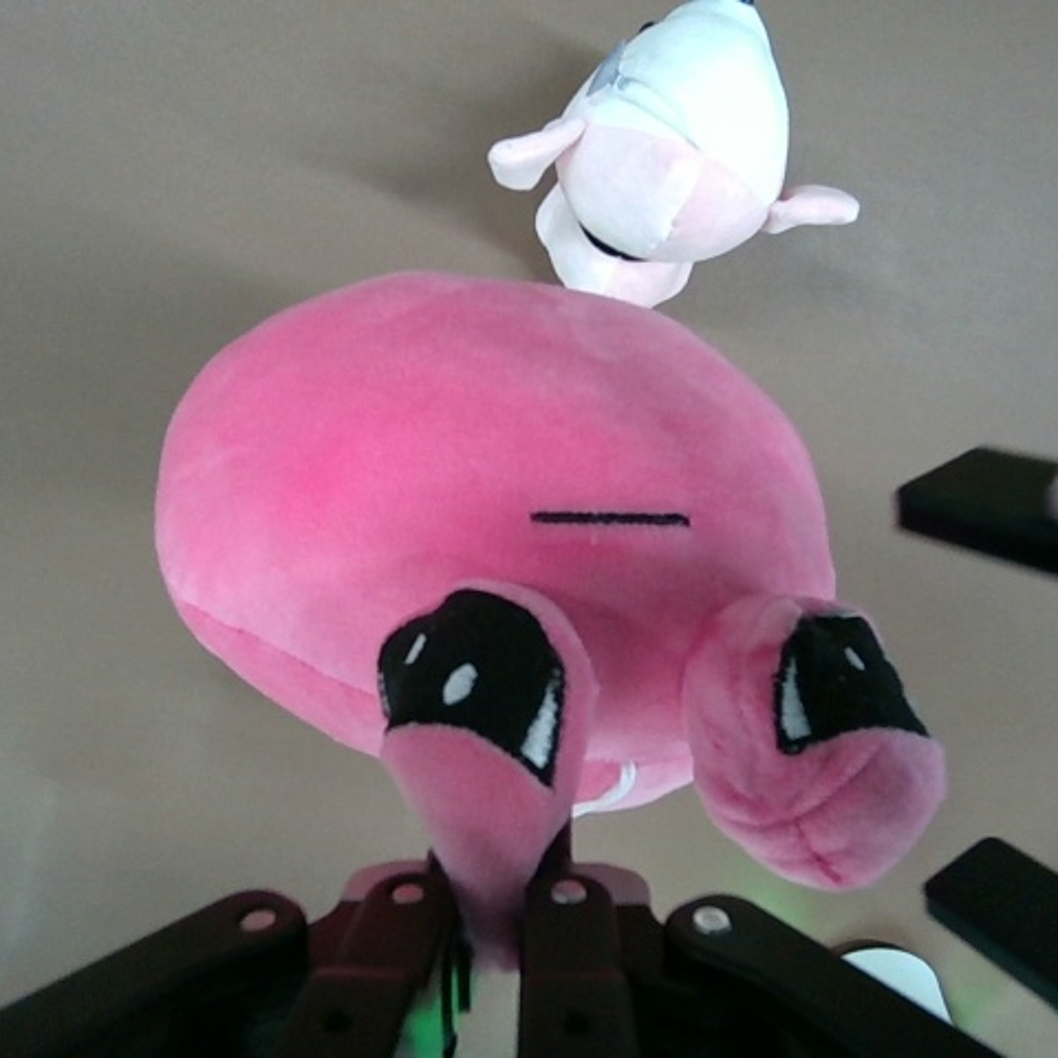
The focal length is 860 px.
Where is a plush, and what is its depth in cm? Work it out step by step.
Pixel: (490, 523)
Opposite edges: (294, 306), (812, 884)
Span in the image = sqrt((812 - 294)**2 + (884 - 306)**2) = 776 px
Actual span ~ 16.3 cm
Depth = focal length * actual span / span in the image = 860 * 16.3 / 776 = 18.1 cm
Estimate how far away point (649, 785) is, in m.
0.185
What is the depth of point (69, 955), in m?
0.650
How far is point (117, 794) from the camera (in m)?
0.607
